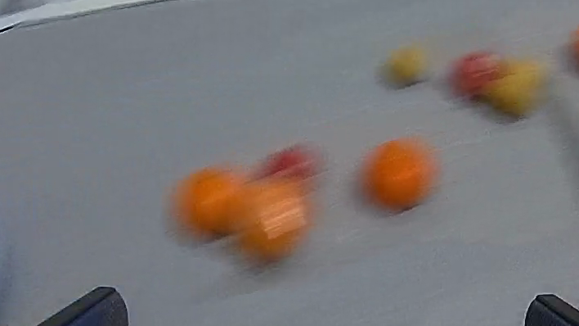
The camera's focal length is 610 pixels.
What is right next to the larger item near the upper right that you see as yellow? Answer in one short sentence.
A round red item is right next to it.
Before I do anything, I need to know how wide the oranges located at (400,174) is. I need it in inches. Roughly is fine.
2
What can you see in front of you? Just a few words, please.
Oranges, red and yellow fruit-like items, grey surface, dark gripper tips
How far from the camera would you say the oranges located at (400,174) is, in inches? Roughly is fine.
13
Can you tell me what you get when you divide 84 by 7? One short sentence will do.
84 divided by 7 is 12.
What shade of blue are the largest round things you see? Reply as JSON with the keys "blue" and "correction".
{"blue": false, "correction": "The largest round things are orange, not blue."}
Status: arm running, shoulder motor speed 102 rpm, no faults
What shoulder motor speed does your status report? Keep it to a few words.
102 rpm
